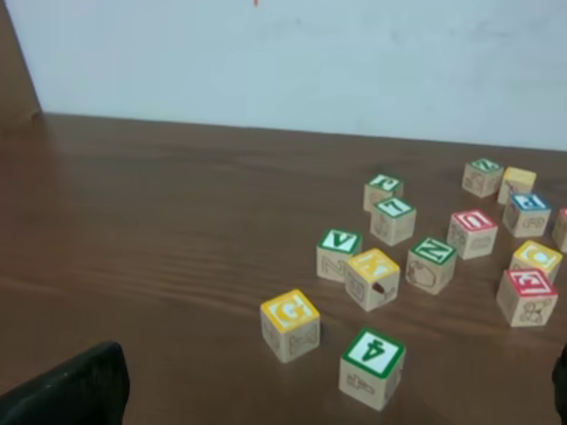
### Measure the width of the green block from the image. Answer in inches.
Just about 1.5 in.

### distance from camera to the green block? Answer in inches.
Approximately 10.1 in.

